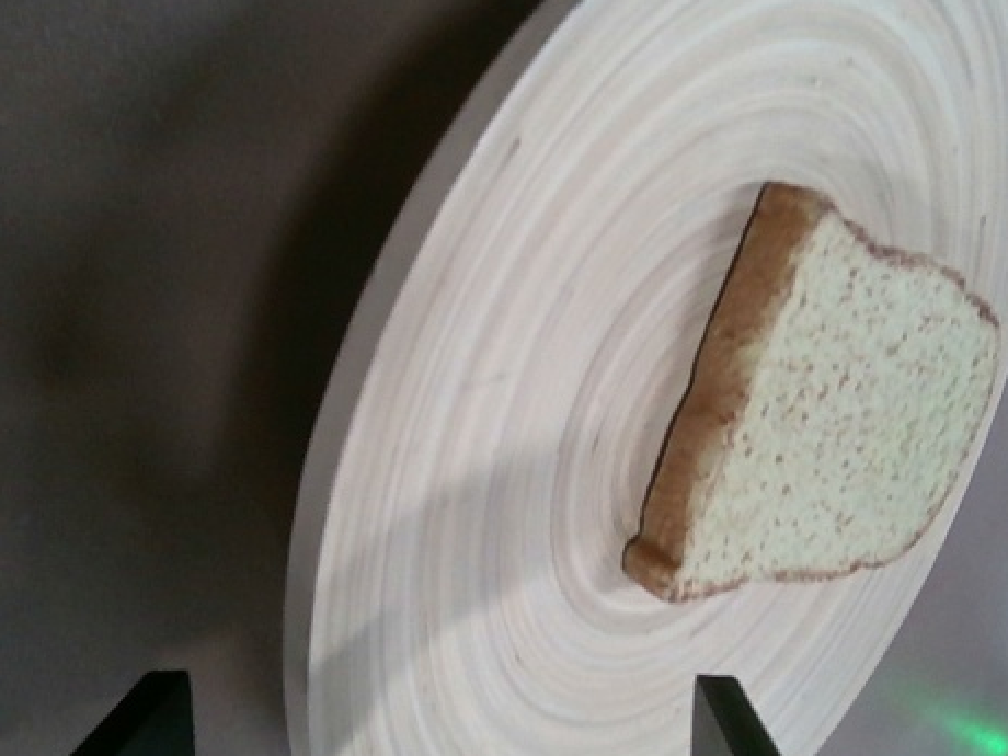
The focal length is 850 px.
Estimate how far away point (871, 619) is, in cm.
34.1
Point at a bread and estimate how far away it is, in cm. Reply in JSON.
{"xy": [827, 417], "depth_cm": 25.2}
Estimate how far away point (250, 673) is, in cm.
18.2
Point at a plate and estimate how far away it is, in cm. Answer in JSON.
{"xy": [513, 527], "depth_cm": 20.1}
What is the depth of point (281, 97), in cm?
14.5
